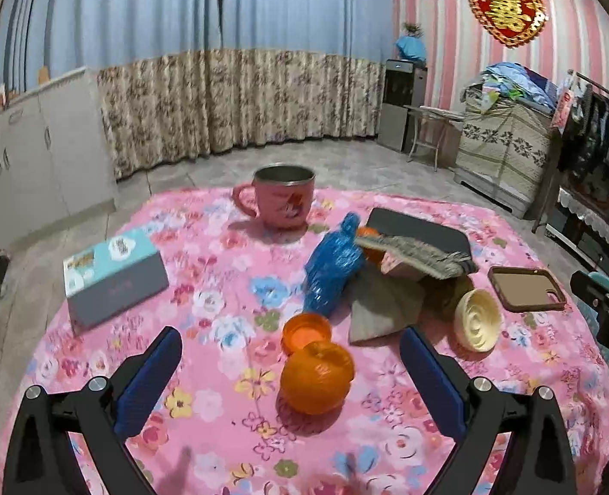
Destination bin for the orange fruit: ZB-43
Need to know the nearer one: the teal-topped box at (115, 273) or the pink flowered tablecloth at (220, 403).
pink flowered tablecloth
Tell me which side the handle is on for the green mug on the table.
The mug is pink rather than green, and its handle is on the left side.
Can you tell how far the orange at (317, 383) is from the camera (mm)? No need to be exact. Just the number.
142
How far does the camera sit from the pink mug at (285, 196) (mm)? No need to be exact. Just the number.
309
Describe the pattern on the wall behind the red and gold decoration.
Pink and white vertical stripes
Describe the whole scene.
A gripper with two dark jaws reaches over a table covered with a pink floral cloth, with an orange fruit between the jaws. Also on the table are a pink mug, a box, crumpled blue plastic and several other small items. Behind it is a tiled room with curtains, a pale cabinet on the left and a covered piece of furniture on the right.
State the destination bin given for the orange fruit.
ZB-43
